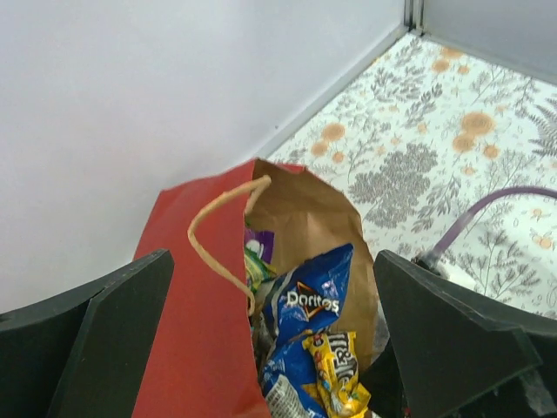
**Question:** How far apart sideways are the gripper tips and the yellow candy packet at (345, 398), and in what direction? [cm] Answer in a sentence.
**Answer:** Lining my fingers up with the yellow candy packet at (345, 398) takes a sideways move of 7 centimetres right.

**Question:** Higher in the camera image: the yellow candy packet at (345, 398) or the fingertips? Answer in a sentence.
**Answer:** In the camera image, the fingertips appear higher than the yellow candy packet at (345, 398).

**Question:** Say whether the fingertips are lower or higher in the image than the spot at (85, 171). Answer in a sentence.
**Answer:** The fingertips are lower in the image.

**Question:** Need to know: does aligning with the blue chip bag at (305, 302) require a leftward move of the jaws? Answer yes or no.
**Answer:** No.

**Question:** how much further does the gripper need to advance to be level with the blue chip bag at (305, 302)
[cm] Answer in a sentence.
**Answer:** The forward distance from the fingertips along the gripper's pointing direction to the blue chip bag at (305, 302) is 8 centimetres.

